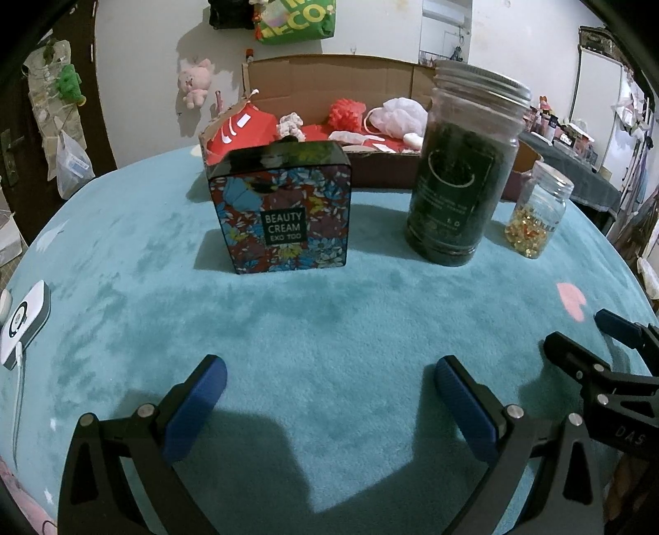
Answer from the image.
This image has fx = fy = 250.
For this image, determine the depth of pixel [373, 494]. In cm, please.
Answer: 7.1
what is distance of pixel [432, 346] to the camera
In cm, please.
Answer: 11.5
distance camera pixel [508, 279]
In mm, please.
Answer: 148
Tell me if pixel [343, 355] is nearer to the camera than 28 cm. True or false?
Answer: True
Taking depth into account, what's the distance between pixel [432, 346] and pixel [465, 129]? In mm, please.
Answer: 110
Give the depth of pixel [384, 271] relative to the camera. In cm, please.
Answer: 14.8
